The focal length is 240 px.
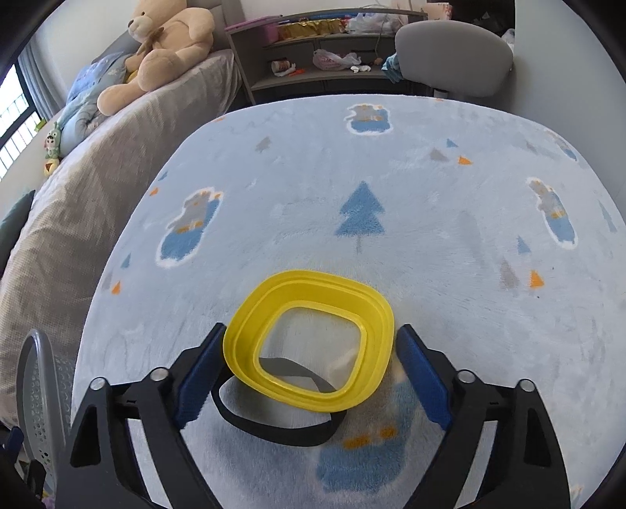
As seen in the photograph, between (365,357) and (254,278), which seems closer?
(365,357)

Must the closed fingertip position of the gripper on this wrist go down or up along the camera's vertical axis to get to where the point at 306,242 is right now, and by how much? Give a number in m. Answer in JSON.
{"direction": "up", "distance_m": 0.049}

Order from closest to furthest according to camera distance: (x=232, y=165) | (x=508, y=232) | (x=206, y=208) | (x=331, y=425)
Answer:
1. (x=331, y=425)
2. (x=508, y=232)
3. (x=206, y=208)
4. (x=232, y=165)

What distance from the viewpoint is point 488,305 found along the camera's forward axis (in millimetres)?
116

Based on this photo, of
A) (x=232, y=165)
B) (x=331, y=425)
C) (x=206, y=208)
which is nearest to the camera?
(x=331, y=425)

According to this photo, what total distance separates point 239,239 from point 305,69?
1.14 m

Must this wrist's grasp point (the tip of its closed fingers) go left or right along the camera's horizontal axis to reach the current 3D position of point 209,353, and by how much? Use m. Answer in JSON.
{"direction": "left", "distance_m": 0.045}

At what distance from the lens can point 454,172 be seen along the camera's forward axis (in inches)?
6.91

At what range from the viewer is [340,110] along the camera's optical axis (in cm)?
26.1

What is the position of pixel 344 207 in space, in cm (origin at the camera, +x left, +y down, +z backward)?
(-2.3, -4.0, -17.2)

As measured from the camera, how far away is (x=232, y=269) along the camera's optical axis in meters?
0.16

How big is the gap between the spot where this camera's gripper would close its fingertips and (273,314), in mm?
25

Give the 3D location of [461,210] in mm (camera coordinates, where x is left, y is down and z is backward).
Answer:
(-112, -39, -154)

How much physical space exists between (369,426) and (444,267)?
0.10 metres

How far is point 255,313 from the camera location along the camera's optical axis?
0.12m

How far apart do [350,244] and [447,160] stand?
13.5cm

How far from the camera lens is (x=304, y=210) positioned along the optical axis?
17.6 cm

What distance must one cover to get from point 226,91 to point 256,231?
1.18 metres

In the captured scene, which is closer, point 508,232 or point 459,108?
point 508,232

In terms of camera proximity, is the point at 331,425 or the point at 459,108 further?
the point at 459,108

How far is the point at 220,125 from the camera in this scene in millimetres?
300

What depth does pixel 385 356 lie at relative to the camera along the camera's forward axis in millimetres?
101

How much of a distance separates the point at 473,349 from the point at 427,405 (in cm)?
5.8

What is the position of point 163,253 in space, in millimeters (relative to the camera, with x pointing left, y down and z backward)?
(131, -8, -181)

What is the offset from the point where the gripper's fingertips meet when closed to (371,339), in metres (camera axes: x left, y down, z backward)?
(-0.028, 0.003, 0.012)

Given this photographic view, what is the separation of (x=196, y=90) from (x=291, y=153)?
36.39 inches

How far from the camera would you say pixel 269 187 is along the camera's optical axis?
0.20 m
